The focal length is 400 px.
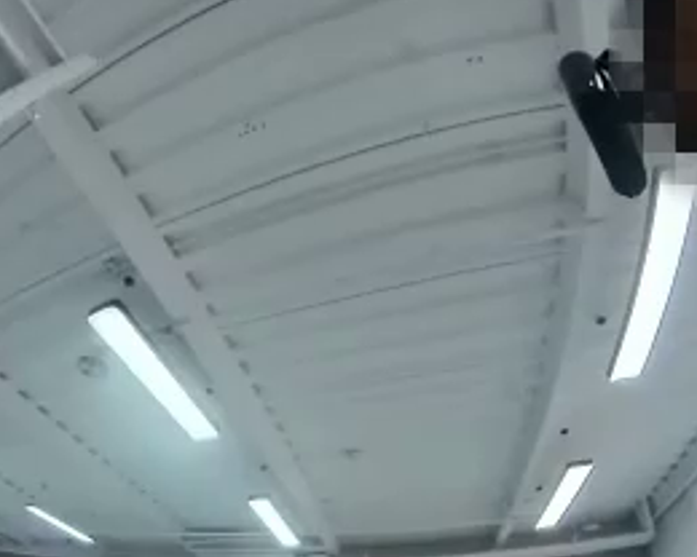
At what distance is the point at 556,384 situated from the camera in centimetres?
249.7

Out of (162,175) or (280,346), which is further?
(280,346)

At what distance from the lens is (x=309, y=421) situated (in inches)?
112.92

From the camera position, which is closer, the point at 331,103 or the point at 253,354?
the point at 331,103

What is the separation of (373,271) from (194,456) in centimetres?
229.2

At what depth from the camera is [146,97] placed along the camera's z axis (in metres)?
1.515

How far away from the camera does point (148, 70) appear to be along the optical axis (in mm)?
1463

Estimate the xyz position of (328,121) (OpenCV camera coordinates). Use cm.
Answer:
(-5.5, -62.3, 170.7)

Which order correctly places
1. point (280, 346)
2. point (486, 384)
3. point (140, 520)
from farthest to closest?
point (140, 520) → point (486, 384) → point (280, 346)

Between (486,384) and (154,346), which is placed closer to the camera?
(154,346)

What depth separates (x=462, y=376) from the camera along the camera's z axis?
2686mm

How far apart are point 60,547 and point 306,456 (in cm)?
341.6

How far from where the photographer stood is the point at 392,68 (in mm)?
1619

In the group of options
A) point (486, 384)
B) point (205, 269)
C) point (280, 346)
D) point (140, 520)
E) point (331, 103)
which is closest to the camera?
point (331, 103)

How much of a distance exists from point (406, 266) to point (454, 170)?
0.513m

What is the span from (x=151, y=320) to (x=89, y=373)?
490mm

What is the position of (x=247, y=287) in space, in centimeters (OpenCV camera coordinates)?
(-51.0, 3.6, 212.4)

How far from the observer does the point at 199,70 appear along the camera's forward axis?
1.506m

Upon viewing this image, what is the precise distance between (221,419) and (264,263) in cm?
140.0

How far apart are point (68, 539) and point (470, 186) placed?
17.045 feet

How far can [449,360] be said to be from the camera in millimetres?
2590

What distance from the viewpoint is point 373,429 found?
2.995 meters

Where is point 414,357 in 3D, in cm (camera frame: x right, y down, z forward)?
(40.5, 45.8, 255.0)
